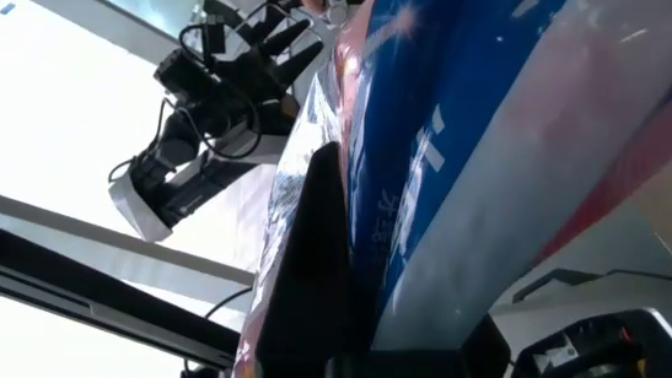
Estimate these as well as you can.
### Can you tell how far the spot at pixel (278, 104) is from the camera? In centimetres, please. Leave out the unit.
53.7

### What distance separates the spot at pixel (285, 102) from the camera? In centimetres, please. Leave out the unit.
54.2

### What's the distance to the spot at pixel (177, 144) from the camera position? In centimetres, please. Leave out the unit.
55.1

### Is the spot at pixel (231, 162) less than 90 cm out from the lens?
Yes

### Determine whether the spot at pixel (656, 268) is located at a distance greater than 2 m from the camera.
No

